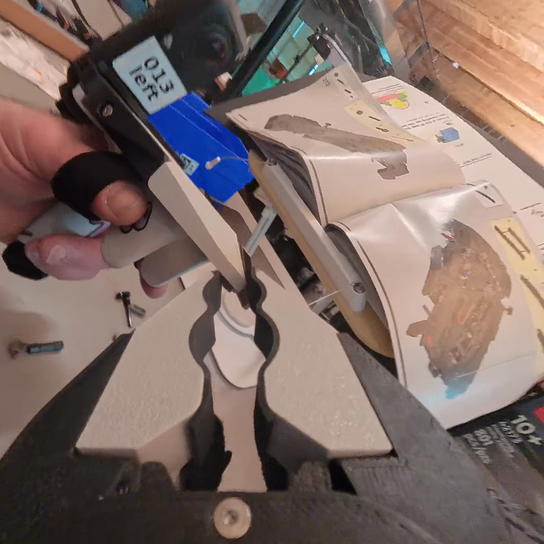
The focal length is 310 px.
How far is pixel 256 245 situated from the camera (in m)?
0.471

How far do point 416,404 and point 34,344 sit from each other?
25.2cm

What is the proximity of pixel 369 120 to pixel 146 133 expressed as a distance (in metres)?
0.403

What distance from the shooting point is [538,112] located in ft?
16.767

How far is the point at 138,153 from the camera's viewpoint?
13.7 centimetres

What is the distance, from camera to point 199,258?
6.86 inches

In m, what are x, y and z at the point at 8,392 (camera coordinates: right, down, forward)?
(-0.178, 0.081, 0.183)

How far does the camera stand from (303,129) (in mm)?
429

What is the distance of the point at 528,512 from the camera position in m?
0.329

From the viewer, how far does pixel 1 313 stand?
0.212 meters

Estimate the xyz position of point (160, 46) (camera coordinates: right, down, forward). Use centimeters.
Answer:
(-6.6, -12.9, 18.7)

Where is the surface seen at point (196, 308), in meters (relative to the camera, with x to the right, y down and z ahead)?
(-0.026, 0.013, 0.101)

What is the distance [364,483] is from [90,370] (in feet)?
0.222

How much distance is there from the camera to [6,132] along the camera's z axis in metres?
0.141

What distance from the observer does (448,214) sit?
34.9 centimetres

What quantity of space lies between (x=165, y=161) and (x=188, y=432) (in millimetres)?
115

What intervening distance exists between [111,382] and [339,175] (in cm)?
32.6

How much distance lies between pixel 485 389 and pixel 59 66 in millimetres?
790
